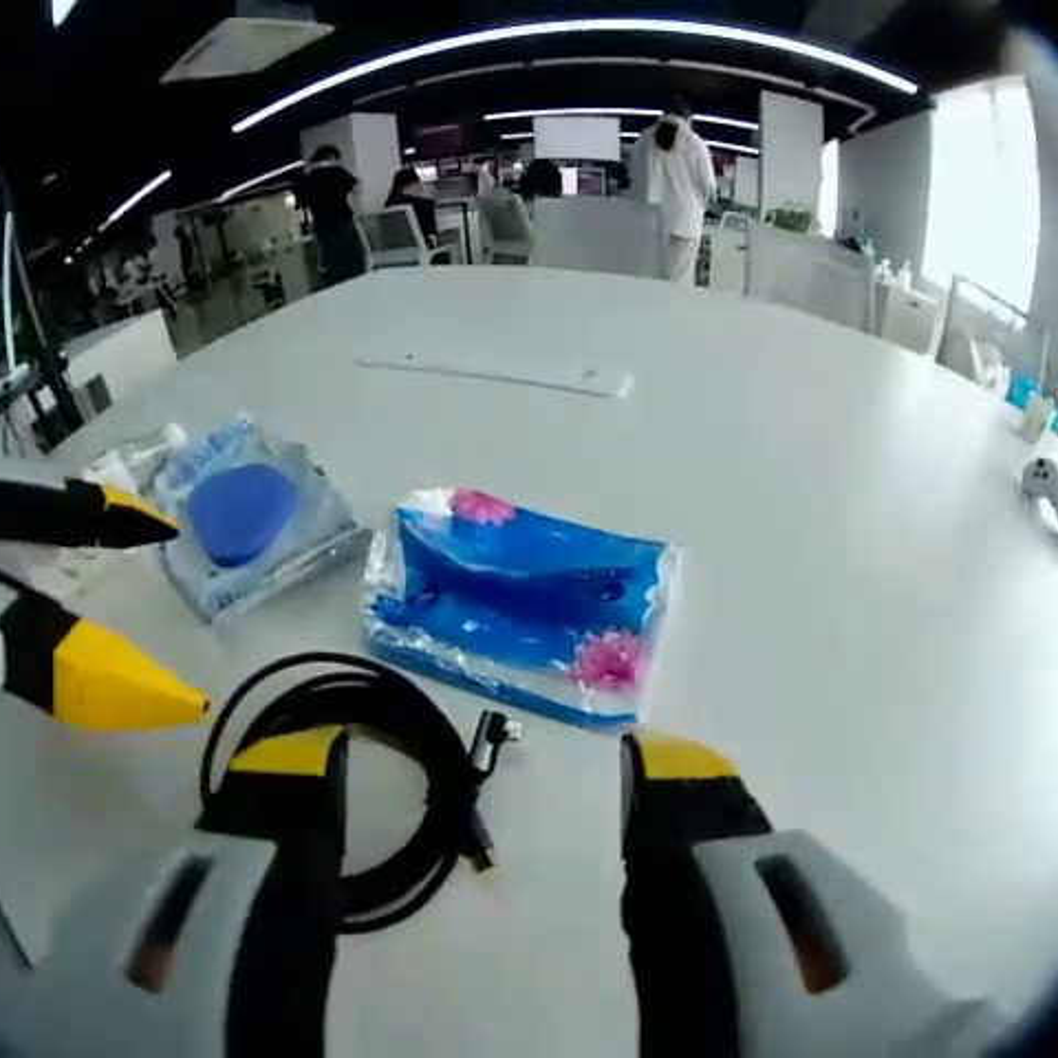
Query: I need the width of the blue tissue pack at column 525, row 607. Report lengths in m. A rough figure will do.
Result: ~0.14 m.
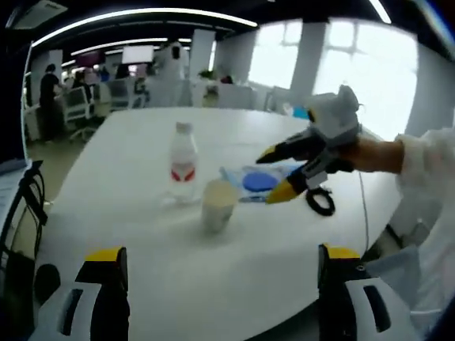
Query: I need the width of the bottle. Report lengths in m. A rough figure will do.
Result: ~0.05 m.
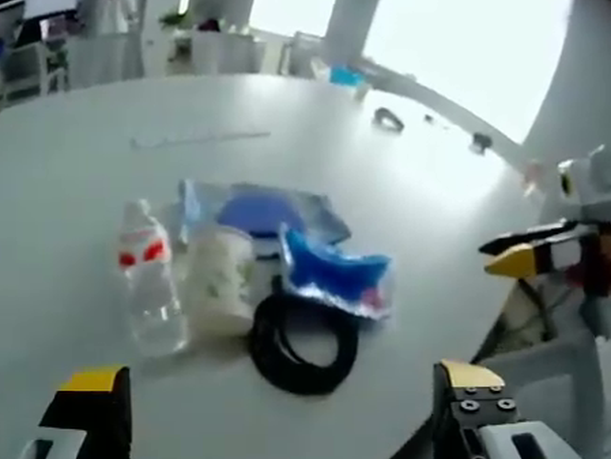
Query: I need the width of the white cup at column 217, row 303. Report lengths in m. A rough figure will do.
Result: ~0.06 m.
